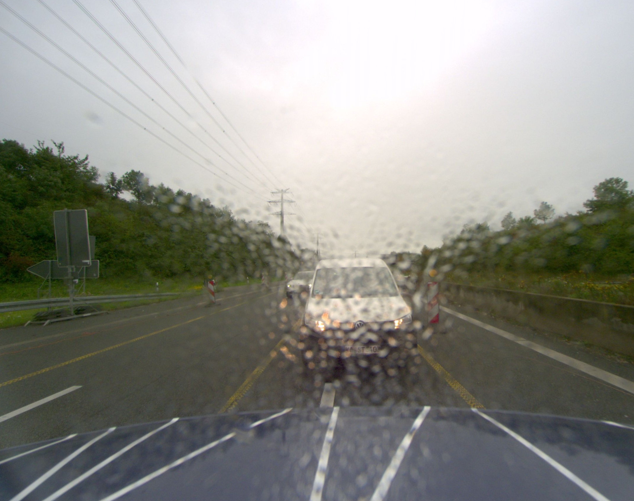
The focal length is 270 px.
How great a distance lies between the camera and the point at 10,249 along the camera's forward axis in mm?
23521

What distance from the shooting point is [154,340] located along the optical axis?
6.97m

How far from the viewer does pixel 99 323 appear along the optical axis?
9859 millimetres

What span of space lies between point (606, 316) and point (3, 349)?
12.7 m

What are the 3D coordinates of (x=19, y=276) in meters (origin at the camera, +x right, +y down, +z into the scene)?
(-23.66, 2.23, 23.33)

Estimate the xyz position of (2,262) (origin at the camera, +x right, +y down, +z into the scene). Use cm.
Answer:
(-2387, 105, 2242)

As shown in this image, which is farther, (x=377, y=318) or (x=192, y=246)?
(x=192, y=246)

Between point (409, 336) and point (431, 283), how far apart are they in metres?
12.2

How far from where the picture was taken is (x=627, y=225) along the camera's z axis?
37.7 m

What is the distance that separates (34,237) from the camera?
2478 centimetres

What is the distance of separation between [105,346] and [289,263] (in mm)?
69603

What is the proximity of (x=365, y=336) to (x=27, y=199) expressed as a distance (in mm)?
40007

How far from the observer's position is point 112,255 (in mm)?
27409

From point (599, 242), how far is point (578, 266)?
535 centimetres

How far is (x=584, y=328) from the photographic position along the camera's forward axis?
182 inches

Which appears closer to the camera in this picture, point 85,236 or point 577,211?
point 85,236

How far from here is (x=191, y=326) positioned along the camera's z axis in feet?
29.1

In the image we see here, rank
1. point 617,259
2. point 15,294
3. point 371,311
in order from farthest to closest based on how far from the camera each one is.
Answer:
point 617,259 > point 15,294 > point 371,311

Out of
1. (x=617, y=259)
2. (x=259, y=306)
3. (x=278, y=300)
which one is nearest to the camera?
(x=259, y=306)

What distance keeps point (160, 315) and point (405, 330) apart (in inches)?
425

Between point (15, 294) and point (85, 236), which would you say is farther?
point (15, 294)

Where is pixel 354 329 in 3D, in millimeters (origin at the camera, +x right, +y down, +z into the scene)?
(530, 1089, 3583)

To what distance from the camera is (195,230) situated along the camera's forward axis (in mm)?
45554
